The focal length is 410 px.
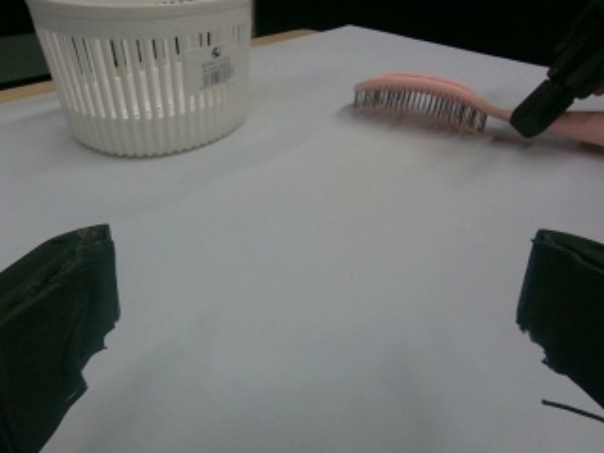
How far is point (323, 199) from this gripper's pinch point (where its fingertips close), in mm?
158

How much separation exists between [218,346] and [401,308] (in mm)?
88

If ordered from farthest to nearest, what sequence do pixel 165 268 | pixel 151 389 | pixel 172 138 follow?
pixel 172 138
pixel 165 268
pixel 151 389

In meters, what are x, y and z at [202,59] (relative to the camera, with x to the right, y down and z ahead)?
(-0.067, -0.112, 0.272)

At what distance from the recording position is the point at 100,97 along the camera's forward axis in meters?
0.265

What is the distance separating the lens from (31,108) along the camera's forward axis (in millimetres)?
358

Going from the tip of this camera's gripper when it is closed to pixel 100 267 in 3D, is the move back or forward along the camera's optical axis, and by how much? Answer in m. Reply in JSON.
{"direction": "back", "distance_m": 0.035}

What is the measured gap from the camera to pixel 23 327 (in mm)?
59

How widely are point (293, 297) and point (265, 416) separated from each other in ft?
0.200

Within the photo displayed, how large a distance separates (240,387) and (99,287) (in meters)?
0.095

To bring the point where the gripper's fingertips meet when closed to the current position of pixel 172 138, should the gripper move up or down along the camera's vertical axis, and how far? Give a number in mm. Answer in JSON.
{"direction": "up", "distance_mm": 71}

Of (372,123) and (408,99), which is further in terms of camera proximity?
(408,99)

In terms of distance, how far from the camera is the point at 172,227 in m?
0.234

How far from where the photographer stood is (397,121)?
0.383 metres

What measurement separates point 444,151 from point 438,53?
0.324 m

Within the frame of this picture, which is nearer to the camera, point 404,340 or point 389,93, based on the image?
point 404,340

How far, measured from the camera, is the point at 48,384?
0.212 ft

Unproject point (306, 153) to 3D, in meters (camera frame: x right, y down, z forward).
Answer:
(0.003, -0.056, 0.318)

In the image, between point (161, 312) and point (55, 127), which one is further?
point (55, 127)

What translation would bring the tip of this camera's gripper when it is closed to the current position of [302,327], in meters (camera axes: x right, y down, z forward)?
(-0.003, 0.038, 0.070)

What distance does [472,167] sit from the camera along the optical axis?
31.9 cm

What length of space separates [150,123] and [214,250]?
117 millimetres

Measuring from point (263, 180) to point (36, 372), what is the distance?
0.228 meters

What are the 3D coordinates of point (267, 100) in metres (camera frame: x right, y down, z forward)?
(-0.035, -0.124, 0.404)

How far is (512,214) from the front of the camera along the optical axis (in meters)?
0.270

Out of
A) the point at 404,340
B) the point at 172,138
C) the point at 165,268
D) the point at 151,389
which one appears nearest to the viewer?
the point at 151,389

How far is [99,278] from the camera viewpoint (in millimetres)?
79
